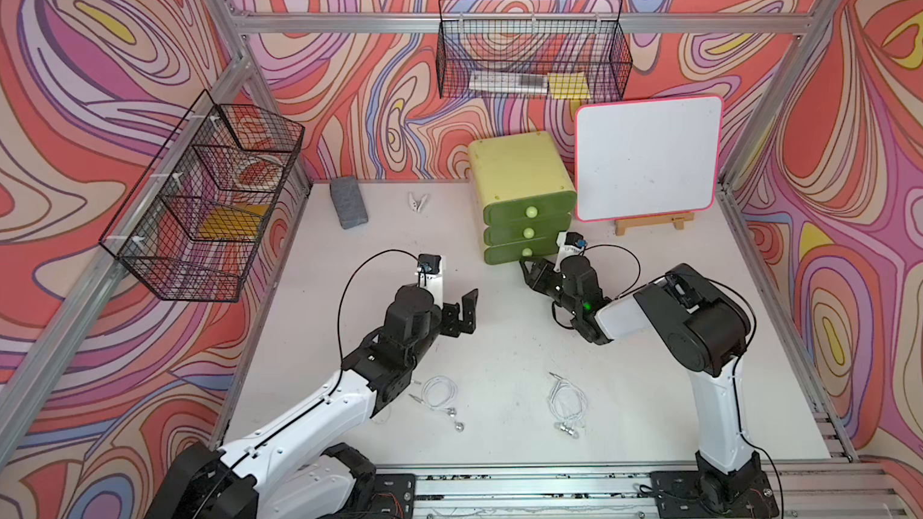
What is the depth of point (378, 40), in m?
0.96
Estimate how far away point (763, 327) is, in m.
0.97
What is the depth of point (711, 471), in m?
0.66
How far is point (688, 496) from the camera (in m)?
0.75
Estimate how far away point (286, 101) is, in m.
1.06
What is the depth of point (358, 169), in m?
1.23
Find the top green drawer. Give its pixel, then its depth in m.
(535, 207), 0.905 m
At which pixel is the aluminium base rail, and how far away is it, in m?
(468, 515), 0.737 m
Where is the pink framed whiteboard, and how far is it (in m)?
(645, 162), 1.034 m
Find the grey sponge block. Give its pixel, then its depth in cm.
(352, 210), 114.1 cm
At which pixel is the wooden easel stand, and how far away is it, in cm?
(679, 220), 108.6 cm
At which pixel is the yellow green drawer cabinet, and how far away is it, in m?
(522, 180), 0.930 m
